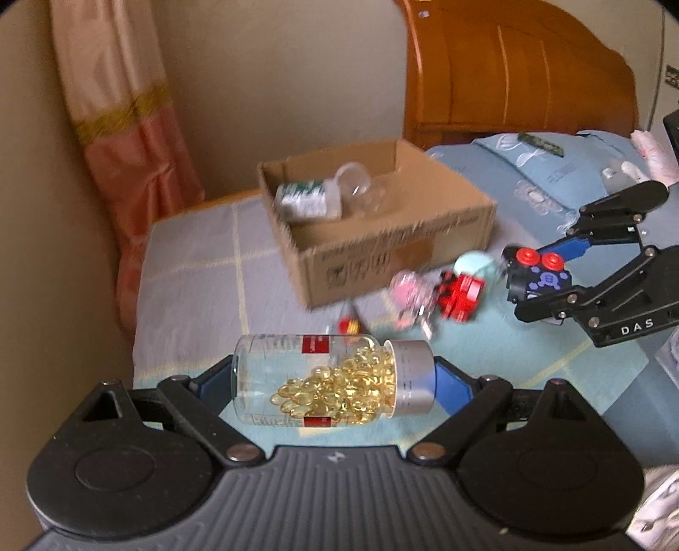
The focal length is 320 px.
Please compare the wooden headboard at (509,72) and pixel (539,448) and say which is nearer to the camera.
pixel (539,448)
i need the depth for the blue-grey tablecloth at (191,263)
Report lengths in mm.
388
camera to the red toy at (461,293) distance pls
Report lengths in mm.
307
Which is the closer of the two, pixel (552,159) or the green-labelled bottle at (306,199)?
green-labelled bottle at (306,199)
What's the distance to the curtain at (127,127) from the camera position? Report lengths in mm.
470
